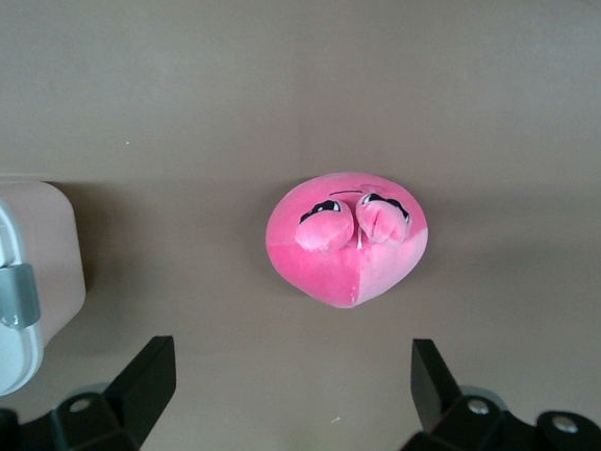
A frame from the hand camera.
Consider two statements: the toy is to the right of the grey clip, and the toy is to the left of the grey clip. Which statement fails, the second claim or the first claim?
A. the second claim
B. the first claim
A.
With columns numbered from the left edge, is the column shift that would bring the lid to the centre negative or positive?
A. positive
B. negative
A.
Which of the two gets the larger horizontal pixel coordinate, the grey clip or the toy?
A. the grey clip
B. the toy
B.
